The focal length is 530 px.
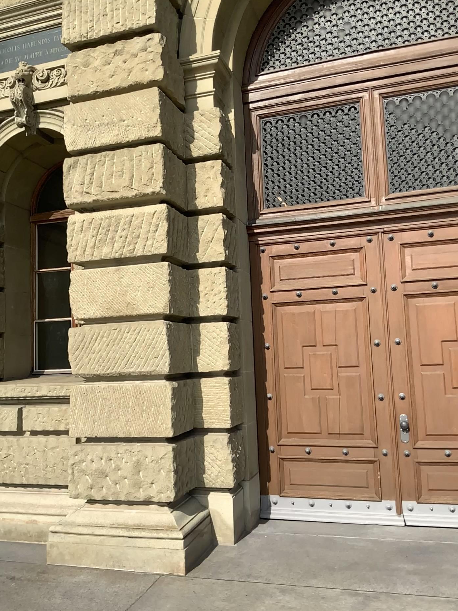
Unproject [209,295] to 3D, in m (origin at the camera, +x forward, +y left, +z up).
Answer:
(4.79, 0.18, 0.09)

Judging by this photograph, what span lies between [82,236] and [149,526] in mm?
2454

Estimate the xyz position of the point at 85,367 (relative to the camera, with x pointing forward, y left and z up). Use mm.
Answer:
(4480, 1217, -528)

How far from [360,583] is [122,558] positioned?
1816 millimetres

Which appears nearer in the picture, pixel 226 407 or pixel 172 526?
pixel 172 526

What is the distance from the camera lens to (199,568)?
14.0ft

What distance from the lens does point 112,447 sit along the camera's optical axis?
445 centimetres

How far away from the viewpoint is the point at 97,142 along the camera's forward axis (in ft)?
15.3

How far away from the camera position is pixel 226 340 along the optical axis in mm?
4862

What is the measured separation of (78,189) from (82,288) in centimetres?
87

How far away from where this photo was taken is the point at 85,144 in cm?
466

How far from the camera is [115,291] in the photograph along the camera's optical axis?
4533mm

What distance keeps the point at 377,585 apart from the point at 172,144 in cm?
392

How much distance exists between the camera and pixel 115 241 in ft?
15.0

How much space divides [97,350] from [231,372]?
124cm

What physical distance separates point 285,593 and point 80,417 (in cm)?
214

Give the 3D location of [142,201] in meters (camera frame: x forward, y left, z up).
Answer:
(4.59, 0.75, 0.90)

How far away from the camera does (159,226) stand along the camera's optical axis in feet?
15.2

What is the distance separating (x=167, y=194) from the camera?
476 centimetres
